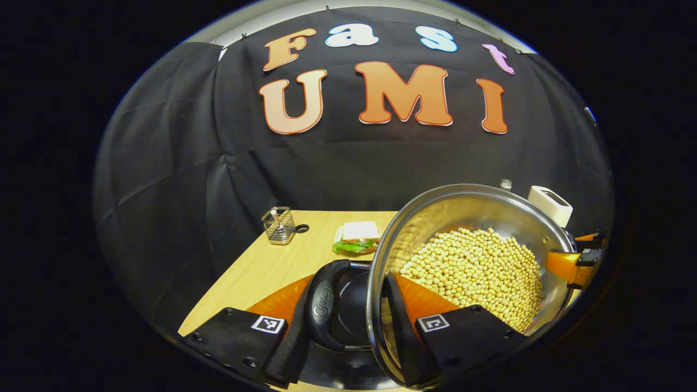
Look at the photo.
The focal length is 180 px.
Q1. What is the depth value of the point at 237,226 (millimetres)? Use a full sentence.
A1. The point at 237,226 has a depth from the camera of 757 mm.

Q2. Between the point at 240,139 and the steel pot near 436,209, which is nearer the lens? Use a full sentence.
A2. Of the point at 240,139 and the steel pot near 436,209, the one nearer the lens is the steel pot near 436,209.

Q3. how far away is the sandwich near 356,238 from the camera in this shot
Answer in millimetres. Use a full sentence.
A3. The camera sees the sandwich near 356,238 at a depth of 472 mm.

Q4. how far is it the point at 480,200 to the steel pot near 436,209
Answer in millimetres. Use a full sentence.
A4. The estimated distance from the steel pot near 436,209 to the point at 480,200 is 68 mm.

